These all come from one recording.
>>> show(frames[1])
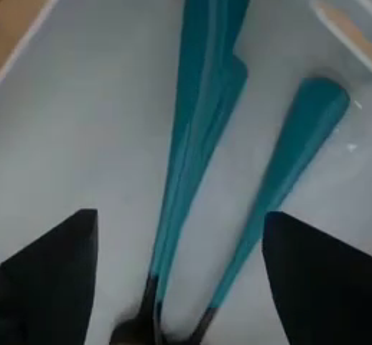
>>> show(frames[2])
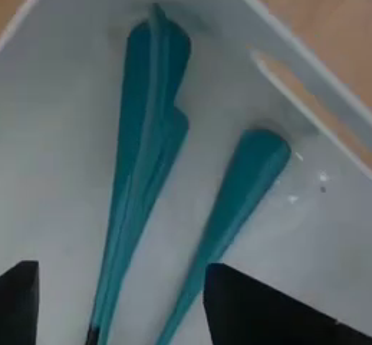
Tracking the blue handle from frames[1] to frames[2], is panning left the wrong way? no
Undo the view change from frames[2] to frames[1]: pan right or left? right
